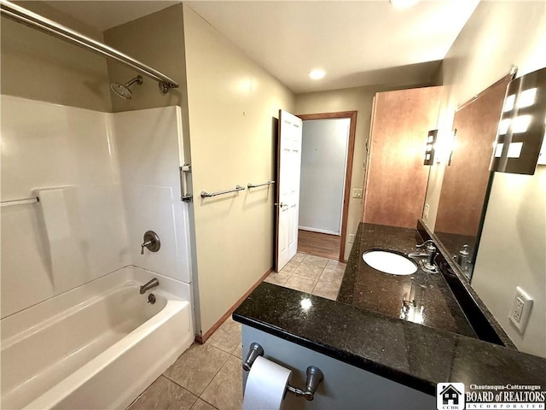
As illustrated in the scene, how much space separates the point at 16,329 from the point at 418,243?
2.84m

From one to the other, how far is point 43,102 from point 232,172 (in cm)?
129

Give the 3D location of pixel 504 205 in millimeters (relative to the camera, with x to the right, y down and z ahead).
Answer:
(903, 2, 837)

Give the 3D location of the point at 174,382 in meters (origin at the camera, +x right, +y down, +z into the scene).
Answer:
(-0.68, 1.23, 1.49)

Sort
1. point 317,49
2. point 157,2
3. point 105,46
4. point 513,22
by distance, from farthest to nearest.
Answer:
point 317,49 > point 157,2 > point 105,46 > point 513,22

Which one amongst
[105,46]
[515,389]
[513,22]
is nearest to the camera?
[515,389]

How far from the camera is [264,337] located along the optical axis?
25.8 inches

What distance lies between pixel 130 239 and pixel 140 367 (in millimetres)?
1001

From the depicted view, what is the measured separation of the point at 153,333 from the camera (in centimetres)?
146

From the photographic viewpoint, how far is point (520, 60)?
823 mm

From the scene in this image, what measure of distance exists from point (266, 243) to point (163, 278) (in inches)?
51.1

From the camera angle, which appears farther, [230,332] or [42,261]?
[230,332]

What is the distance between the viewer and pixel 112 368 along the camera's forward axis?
4.02ft

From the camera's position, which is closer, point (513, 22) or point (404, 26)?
point (513, 22)

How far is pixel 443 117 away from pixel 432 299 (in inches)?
60.8

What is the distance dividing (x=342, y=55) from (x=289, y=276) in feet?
8.27

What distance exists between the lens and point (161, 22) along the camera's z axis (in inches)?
55.7

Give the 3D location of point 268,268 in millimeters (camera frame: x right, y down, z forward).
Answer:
(-63, 860, 2906)

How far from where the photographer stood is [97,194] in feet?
5.62

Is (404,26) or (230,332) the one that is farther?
(230,332)

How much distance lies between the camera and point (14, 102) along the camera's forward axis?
126 cm

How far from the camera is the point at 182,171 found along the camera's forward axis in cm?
152

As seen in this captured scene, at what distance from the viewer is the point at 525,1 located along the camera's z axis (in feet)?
2.70
